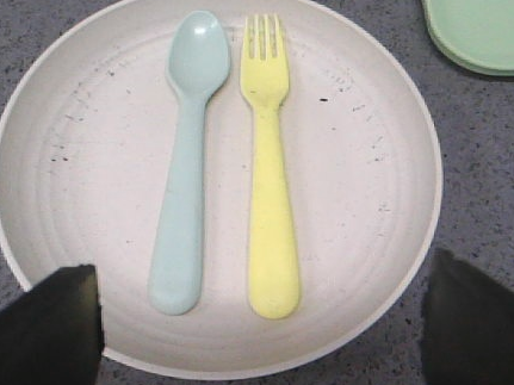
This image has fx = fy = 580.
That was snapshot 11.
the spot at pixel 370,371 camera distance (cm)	24.7
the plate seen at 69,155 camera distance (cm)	28.0
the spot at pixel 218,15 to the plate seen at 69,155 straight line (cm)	10.8
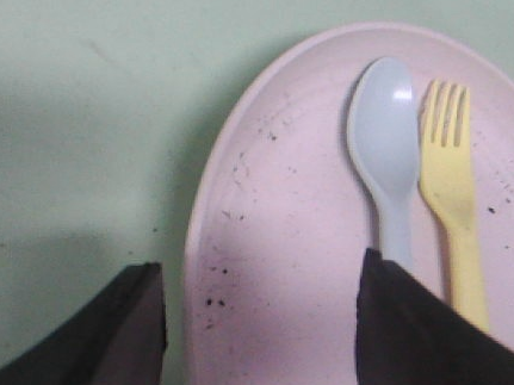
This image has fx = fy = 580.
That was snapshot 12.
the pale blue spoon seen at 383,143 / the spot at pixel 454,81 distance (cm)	4.9
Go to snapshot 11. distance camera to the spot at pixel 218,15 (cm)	31.0
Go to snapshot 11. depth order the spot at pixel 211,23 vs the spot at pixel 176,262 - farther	spot at pixel 211,23
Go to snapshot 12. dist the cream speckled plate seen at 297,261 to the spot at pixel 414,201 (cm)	6.2
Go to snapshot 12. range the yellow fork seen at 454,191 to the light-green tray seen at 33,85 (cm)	15.9
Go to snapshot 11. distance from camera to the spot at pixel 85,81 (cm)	29.3
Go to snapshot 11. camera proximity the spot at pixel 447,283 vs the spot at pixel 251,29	spot at pixel 447,283
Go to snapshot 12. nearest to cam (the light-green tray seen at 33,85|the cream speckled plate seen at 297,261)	light-green tray
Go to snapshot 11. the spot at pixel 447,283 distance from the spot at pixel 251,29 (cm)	23.7
